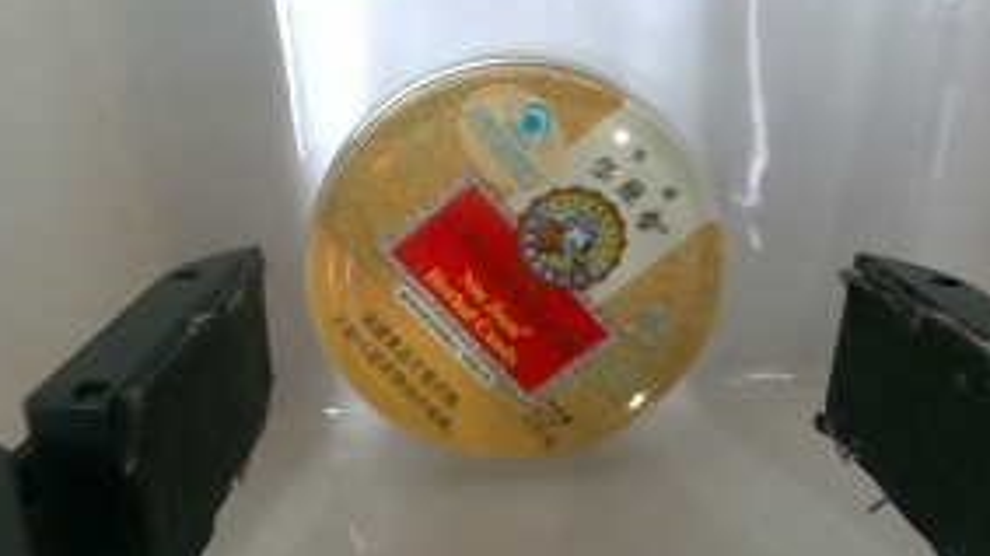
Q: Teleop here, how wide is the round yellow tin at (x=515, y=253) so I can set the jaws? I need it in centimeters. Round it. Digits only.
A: 7
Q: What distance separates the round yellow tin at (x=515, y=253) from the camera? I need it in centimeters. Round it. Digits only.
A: 12
